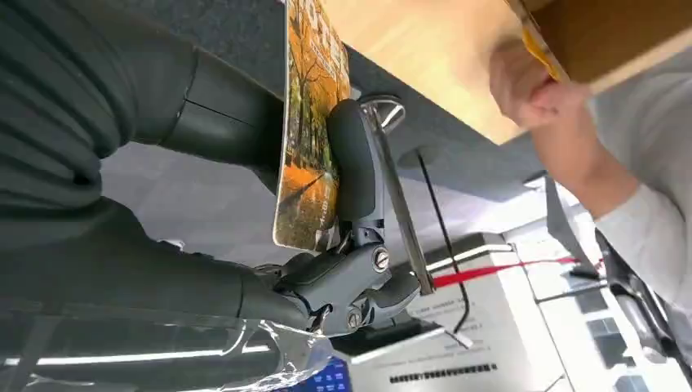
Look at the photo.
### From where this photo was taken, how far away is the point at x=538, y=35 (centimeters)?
19.5cm

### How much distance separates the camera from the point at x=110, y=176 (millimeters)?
1710mm

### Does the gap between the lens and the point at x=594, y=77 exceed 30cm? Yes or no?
no

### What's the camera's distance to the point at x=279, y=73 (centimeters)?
133.0cm

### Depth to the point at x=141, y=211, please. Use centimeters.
216.4cm

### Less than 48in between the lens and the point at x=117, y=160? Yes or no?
no

